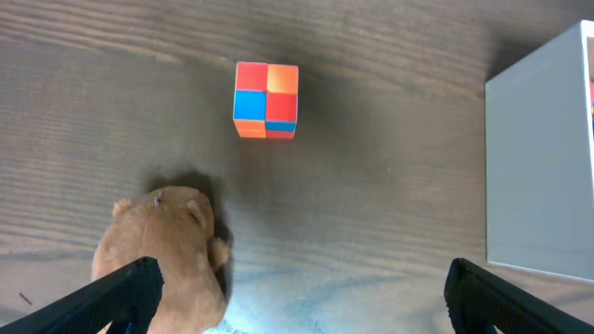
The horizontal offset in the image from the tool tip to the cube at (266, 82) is 1.0 inches to the left.
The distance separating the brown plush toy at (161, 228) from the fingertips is 5.0 inches.
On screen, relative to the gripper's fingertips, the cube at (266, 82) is higher.
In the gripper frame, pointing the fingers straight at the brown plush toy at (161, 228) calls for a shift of 3.4 inches to the left and 1.8 inches down.
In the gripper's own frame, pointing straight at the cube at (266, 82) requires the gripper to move up.
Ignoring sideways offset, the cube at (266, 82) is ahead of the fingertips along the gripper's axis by 6.8 inches.
